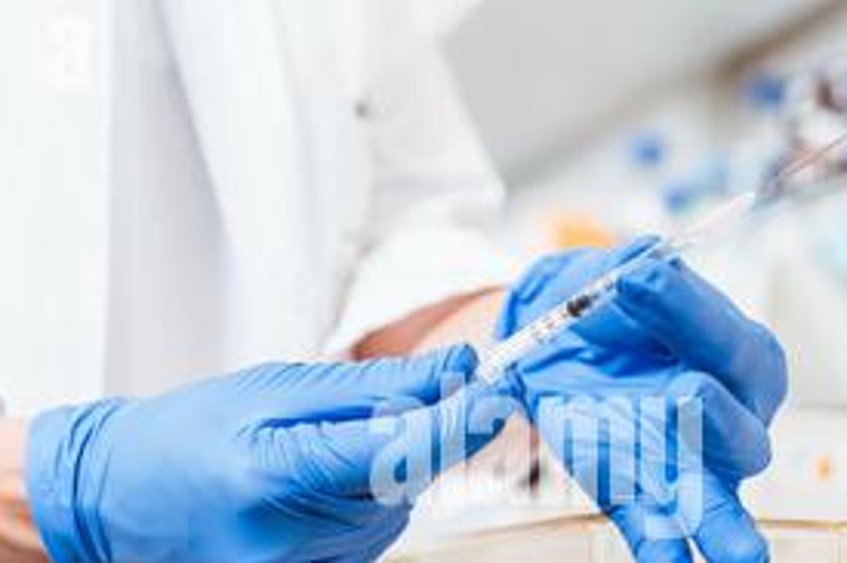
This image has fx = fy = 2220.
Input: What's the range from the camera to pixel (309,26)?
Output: 115.5 cm
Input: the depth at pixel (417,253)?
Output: 123.4 cm
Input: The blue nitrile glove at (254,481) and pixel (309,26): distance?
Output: 35.3 cm
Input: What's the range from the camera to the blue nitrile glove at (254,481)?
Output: 89.5 cm
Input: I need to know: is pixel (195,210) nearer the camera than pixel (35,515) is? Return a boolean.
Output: False
